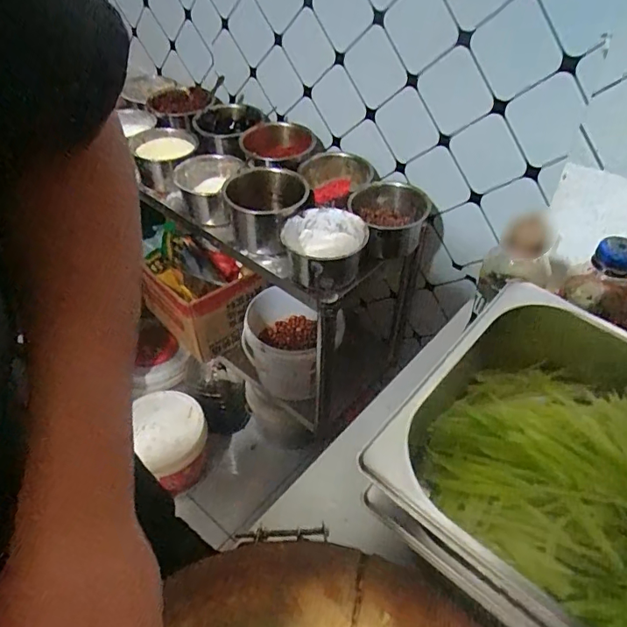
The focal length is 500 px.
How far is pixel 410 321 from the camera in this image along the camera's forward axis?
3.702ft

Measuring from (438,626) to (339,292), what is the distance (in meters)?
0.496

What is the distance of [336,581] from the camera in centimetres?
39.8

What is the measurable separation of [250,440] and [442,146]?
40.33 inches

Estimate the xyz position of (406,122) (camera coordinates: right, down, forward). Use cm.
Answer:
(15.2, -31.3, 82.2)

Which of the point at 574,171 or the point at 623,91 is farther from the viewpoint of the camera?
the point at 574,171

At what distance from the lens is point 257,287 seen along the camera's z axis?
3.651 ft

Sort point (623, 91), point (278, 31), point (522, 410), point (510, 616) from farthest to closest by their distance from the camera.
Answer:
point (278, 31)
point (623, 91)
point (522, 410)
point (510, 616)

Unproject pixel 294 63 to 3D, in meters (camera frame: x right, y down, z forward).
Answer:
(-0.039, -0.512, 1.031)

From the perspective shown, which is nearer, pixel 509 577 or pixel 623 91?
pixel 509 577

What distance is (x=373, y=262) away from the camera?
2.726 feet

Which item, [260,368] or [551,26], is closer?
[551,26]

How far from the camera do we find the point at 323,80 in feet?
3.195

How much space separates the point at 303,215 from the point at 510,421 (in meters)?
0.507

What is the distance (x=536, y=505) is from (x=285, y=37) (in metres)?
0.971

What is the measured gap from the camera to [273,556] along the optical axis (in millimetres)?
406

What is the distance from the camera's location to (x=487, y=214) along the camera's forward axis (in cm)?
84.1

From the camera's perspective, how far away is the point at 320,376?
3.262ft

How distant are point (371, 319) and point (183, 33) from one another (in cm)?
77.6

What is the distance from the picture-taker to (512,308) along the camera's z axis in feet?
1.559

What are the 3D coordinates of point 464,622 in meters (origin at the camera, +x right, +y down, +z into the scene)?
(0.115, 0.235, 0.383)

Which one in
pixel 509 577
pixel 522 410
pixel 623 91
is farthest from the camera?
pixel 623 91

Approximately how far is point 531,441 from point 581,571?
96 mm
